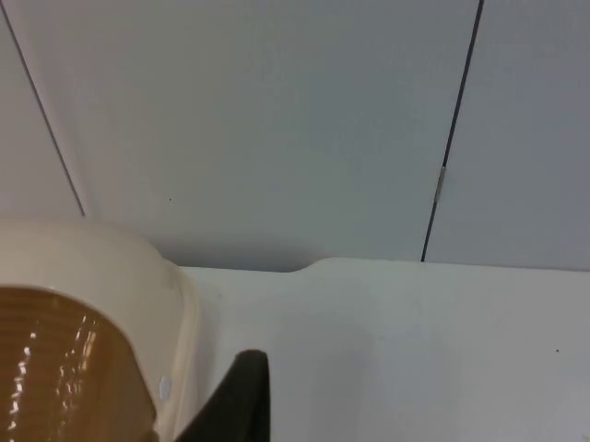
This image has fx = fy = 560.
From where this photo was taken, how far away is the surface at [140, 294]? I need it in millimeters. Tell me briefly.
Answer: 373 millimeters or so.
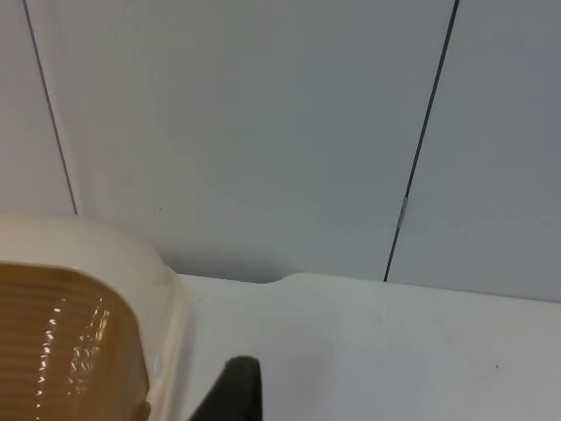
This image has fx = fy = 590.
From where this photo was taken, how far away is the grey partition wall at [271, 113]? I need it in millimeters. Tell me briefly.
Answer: 617 millimeters or so.
